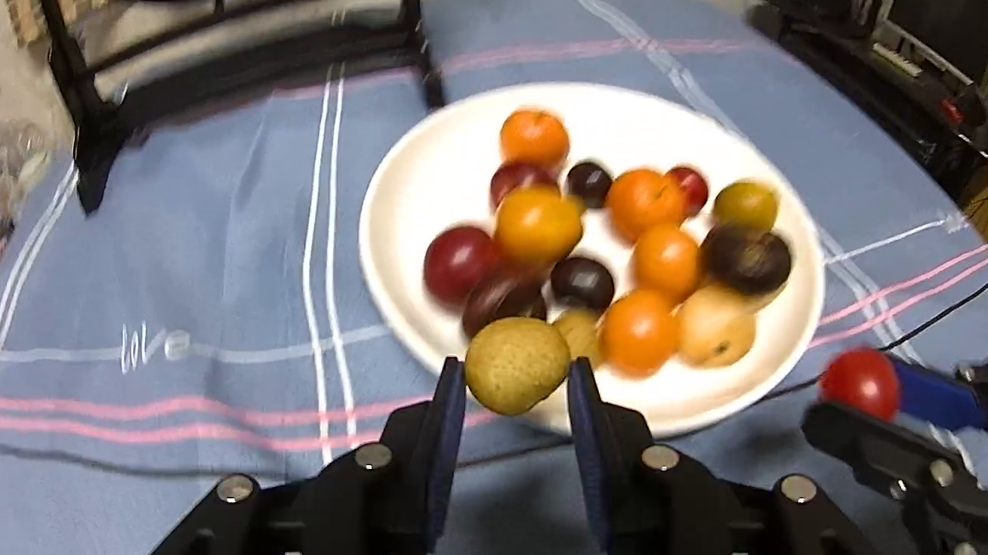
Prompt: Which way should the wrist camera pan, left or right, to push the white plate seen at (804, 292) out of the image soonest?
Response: left

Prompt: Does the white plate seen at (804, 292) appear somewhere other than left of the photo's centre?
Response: yes

